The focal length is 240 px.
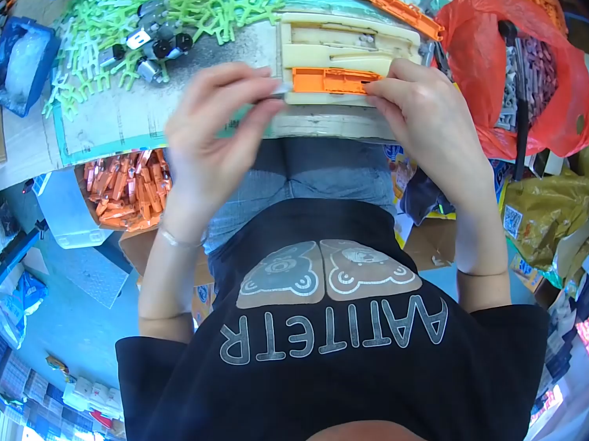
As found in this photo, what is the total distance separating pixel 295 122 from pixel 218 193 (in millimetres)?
111

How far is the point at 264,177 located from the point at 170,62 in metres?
0.21

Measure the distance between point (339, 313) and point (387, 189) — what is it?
0.835 ft

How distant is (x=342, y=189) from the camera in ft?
1.18

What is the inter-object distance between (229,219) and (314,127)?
0.640 ft

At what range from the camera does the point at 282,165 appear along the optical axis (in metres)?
0.41

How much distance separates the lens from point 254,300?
7.77 inches

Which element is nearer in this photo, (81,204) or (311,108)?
(311,108)

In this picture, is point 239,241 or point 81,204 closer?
point 239,241

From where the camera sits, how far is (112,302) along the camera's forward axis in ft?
3.28

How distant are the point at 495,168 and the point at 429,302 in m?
0.57

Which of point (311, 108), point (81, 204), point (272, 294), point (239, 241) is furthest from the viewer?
point (81, 204)

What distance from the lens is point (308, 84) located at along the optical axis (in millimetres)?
191

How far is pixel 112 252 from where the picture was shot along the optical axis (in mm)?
863

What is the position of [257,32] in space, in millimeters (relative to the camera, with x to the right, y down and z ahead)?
(-31, -178, 174)

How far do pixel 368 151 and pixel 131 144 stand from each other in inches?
12.66

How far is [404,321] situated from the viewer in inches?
6.97

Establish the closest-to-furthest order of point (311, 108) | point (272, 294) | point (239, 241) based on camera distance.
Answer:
point (272, 294) < point (311, 108) < point (239, 241)

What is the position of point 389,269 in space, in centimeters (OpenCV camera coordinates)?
(8.7, 4.4, 20.5)

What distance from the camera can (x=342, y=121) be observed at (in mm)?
230

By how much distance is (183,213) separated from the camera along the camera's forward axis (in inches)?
7.24

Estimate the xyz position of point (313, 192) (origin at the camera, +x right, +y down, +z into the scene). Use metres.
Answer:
(0.030, -0.044, 0.372)
